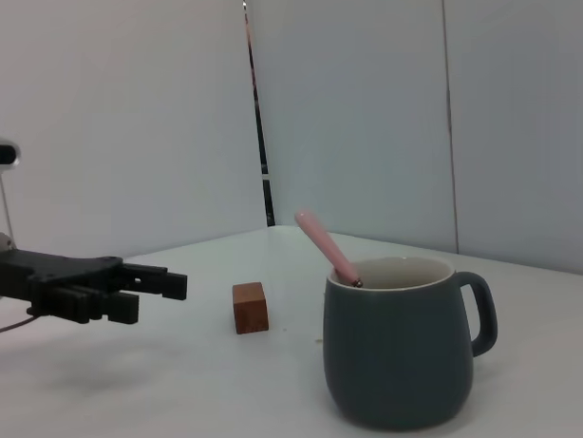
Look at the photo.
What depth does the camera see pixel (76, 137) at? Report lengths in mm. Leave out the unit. 855
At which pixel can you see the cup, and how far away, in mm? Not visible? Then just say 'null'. (398, 343), 342 millimeters
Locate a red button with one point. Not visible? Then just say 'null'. null
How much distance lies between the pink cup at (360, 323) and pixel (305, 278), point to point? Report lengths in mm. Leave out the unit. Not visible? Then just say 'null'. null
